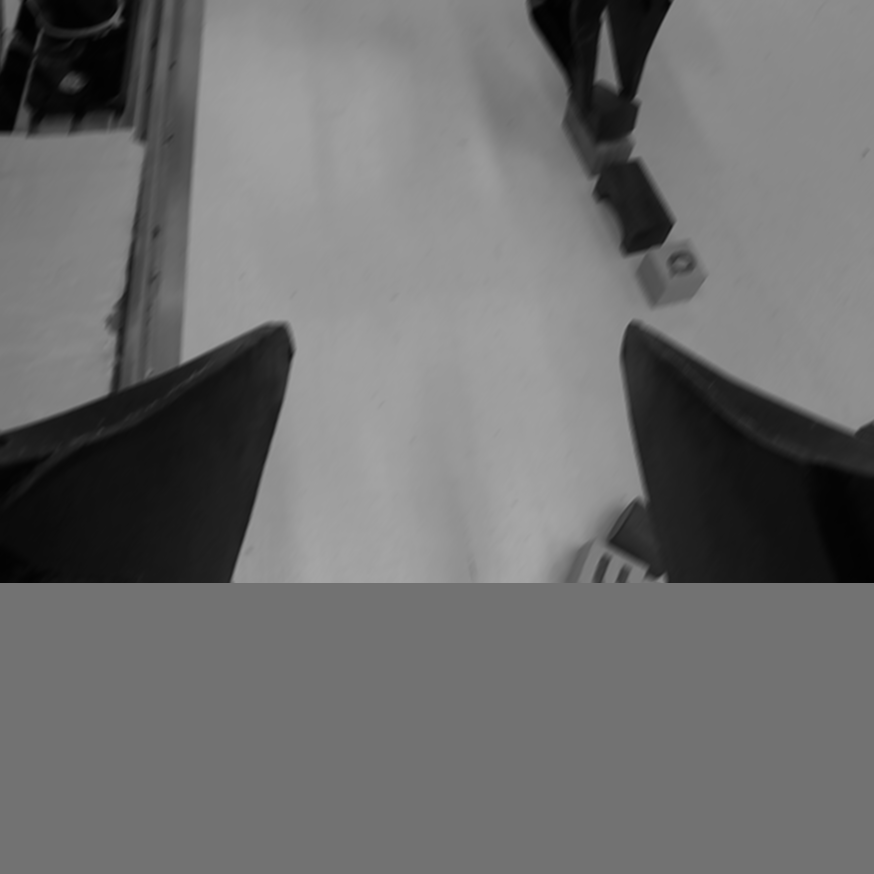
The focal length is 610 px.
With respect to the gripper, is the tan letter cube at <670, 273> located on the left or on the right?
Looks like right.

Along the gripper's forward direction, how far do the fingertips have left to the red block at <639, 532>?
About 12 mm along the axis.

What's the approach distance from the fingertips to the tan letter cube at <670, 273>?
Still 166 mm.

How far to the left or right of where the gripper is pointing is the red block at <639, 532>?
I'd say 87 mm to the right.

